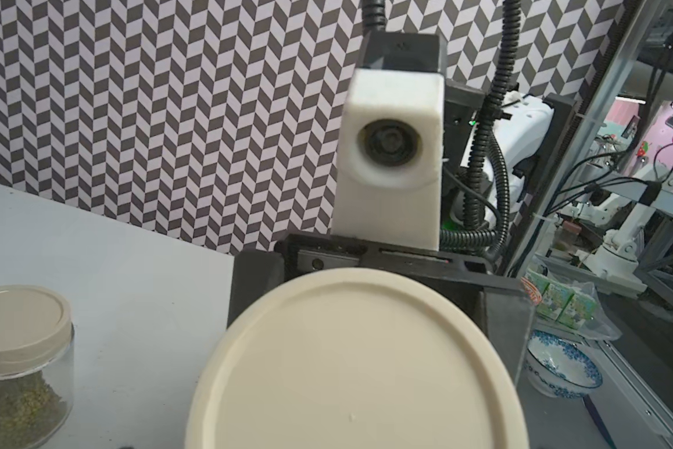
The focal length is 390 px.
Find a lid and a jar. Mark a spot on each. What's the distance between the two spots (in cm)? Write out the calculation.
Lid: at (359, 433), depth ≈ 8.7 cm
Jar: at (6, 340), depth ≈ 27.8 cm
Gap in the image plane ≈ 23.0 cm
Depth gap = 27.8 - 8.7 = 19.1 cm
Straight-line distance = √(gap in the image plane² + depth gap²) = √(23.0² + 19.1²) = 29.9 cm
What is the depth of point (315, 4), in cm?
58.6
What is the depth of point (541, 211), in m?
0.663
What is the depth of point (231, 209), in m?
0.721
